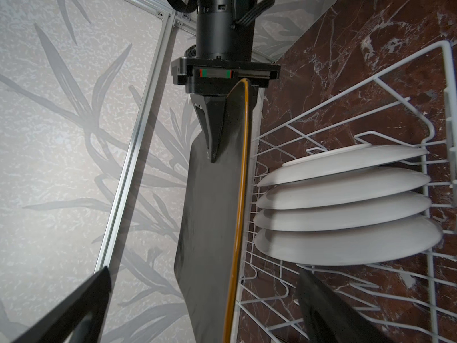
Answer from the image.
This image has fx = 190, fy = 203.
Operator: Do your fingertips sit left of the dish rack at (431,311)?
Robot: Yes.
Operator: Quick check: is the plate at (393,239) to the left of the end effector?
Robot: No.
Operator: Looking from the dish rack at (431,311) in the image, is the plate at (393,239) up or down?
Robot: Up.
